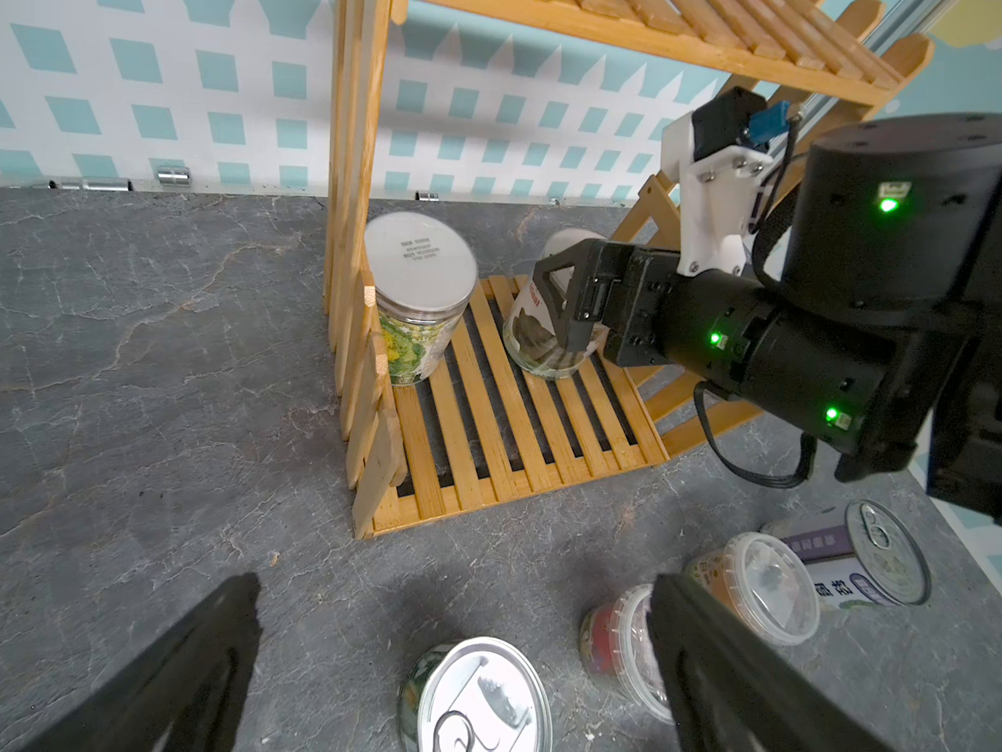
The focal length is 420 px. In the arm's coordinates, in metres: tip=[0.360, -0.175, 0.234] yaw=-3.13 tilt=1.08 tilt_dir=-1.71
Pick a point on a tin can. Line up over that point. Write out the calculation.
Tin can: pixel (855, 546)
Going straight down, the gripper lands at: (360, 644)
Offset right in the image ~ 0.364 m
Offset up in the image ~ 0.058 m
Image right, in the arm's axes = (cos(yaw), sin(yaw)) = (cos(-3.13), sin(-3.13)) = (-1.000, -0.012)
Image up, in the arm's axes = (-sin(yaw), cos(yaw)) = (0.012, -1.000)
Move = offset right * image right + offset up * image up = 0.364 * (-1.000, -0.012) + 0.058 * (0.012, -1.000) = (-0.363, -0.062) m
Goal = tip + move = (0.360, -0.175) + (-0.363, -0.062) = (-0.003, -0.237) m
Length of the move = sqrt((-0.363)**2 + (-0.062)**2) = 0.368 m
Lined up before moving (within 0.02 m)? 0.368 >= 0.02, so no
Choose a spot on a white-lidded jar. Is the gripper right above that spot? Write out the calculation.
White-lidded jar: pixel (421, 259)
Going straight down, the gripper lands at: (360, 644)
Offset right in the image ~ 0.006 m
Offset up in the image ~ 0.204 m
Image right, in the arm's axes = (cos(yaw), sin(yaw)) = (cos(-3.13), sin(-3.13)) = (-1.000, -0.012)
Image up, in the arm's axes = (-sin(yaw), cos(yaw)) = (0.012, -1.000)
Move = offset right * image right + offset up * image up = 0.006 * (-1.000, -0.012) + 0.204 * (0.012, -1.000) = (-0.004, -0.204) m
Goal = tip + move = (0.360, -0.175) + (-0.004, -0.204) = (0.356, -0.379) m
Length of the move = sqrt((-0.004)**2 + (-0.204)**2) = 0.204 m
Lined up (within 0.02 m)? 0.204 >= 0.02, so no
